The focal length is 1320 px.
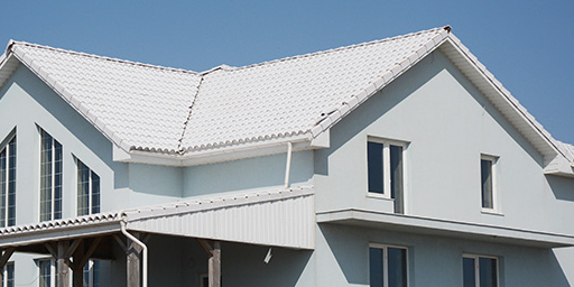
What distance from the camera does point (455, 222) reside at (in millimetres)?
28192

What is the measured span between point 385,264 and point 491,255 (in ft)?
11.9

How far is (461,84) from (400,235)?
4.41 metres

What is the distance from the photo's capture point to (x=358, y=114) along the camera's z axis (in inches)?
1092

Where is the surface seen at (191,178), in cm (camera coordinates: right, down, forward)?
(-210, 77, 2893)

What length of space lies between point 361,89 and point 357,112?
56 cm

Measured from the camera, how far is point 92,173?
28.8m

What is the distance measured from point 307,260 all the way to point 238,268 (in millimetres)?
1734

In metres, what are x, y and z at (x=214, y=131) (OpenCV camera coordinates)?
(-1.59, -0.26, 29.06)

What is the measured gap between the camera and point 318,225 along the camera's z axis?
26.5 m

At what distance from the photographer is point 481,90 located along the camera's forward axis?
31011mm

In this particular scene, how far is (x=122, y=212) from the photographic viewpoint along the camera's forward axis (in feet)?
76.7

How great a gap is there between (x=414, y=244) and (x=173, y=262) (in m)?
5.20

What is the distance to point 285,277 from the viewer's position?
87.1 ft

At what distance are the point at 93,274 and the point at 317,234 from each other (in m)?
5.58

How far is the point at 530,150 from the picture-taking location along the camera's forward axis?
105 ft

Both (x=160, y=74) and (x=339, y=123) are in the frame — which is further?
(x=160, y=74)

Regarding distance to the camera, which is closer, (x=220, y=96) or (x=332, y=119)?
(x=332, y=119)

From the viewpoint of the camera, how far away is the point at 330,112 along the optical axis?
86.8ft

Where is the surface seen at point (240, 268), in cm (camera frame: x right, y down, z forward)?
(-96, 257, 2723)

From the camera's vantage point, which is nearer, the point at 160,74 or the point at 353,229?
the point at 353,229
